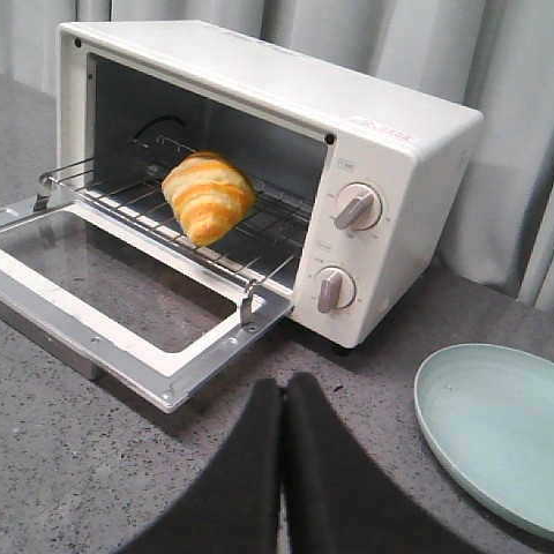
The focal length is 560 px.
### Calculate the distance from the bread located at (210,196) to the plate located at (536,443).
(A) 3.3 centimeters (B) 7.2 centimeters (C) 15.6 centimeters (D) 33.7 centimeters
(D)

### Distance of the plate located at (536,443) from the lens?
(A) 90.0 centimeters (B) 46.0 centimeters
(B)

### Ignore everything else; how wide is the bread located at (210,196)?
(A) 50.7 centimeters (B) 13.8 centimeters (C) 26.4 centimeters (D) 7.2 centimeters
(D)

